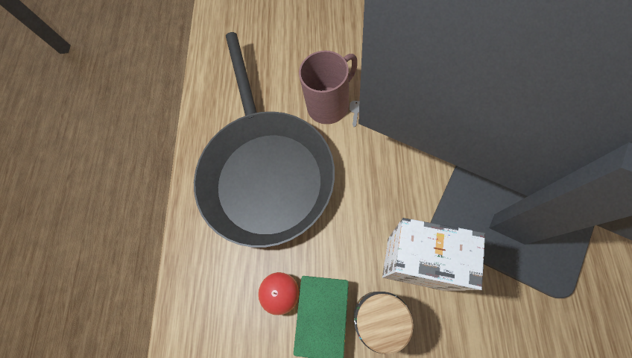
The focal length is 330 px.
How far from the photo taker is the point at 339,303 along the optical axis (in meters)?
0.479

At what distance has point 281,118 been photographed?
59.1 centimetres

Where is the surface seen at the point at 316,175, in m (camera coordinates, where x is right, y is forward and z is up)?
(0.001, 0.584, 0.006)

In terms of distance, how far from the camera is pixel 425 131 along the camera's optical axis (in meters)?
0.416

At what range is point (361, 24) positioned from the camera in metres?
0.686

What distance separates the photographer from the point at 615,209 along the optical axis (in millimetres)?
319

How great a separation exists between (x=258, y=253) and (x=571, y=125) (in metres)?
0.449

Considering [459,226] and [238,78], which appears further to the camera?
[238,78]

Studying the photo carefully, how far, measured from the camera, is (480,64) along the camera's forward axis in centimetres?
28.0

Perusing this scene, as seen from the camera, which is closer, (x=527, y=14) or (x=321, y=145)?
(x=527, y=14)

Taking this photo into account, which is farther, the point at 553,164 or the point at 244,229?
the point at 244,229

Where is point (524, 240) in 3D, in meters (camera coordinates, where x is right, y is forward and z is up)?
(0.313, 0.494, -0.092)

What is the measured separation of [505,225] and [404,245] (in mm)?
205

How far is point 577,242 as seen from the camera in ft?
1.646

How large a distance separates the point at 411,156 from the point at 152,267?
1.212 m

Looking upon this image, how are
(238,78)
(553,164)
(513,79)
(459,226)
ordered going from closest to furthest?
1. (513,79)
2. (553,164)
3. (459,226)
4. (238,78)

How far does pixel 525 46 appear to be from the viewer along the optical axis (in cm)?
24.4

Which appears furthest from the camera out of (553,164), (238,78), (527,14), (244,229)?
(238,78)

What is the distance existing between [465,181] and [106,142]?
64.01 inches

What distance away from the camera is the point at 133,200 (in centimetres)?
146.2

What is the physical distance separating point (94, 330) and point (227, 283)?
44.50 inches

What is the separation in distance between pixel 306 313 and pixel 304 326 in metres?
0.017

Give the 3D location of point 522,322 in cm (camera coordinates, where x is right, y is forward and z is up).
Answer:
(30.3, 48.3, -21.0)
